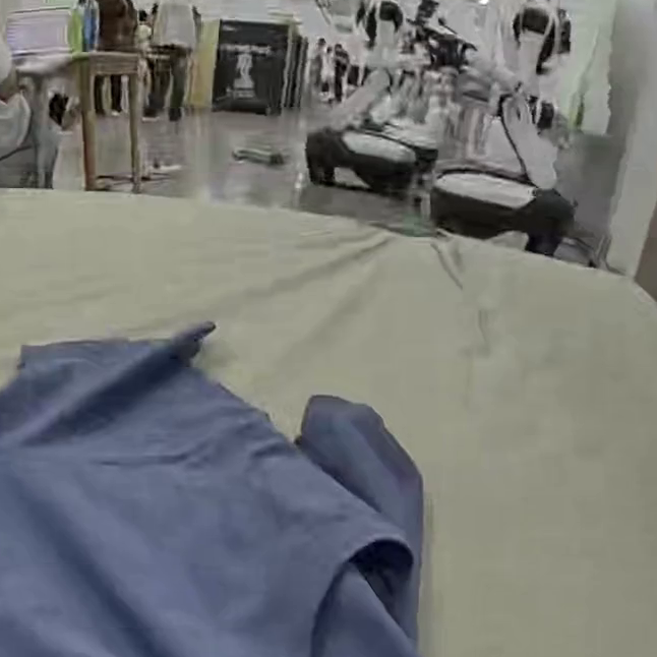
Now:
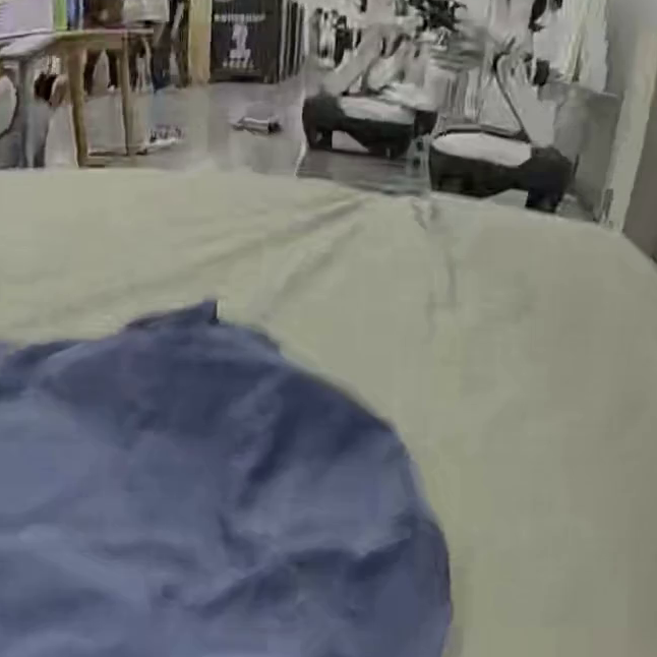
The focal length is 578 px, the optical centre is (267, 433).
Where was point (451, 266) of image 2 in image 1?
[480, 312]
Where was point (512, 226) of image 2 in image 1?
[534, 272]
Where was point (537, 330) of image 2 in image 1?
[564, 378]
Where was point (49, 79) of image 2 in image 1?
[62, 99]
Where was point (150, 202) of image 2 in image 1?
[169, 231]
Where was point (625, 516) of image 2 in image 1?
out of view
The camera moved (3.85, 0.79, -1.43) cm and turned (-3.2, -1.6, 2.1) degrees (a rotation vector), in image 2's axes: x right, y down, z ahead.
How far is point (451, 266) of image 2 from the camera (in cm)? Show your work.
Same point in image 1: (480, 312)
Lens distortion: too large to triangulate
Depth ~ 62.1 cm
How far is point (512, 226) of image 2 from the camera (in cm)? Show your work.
Same point in image 1: (534, 272)
Lens distortion: too large to triangulate
Depth ~ 77.1 cm
